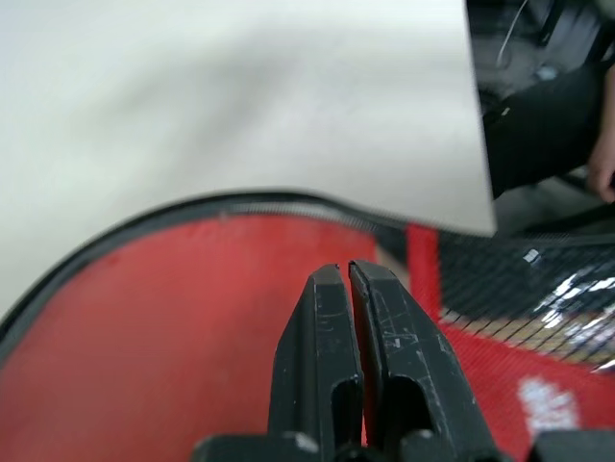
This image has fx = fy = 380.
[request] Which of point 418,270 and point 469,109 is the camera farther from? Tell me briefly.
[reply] Point 469,109 is farther.
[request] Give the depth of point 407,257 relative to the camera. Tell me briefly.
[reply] About 5.2in from the camera.
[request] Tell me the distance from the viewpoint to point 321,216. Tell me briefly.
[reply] Looks like 5.8in.
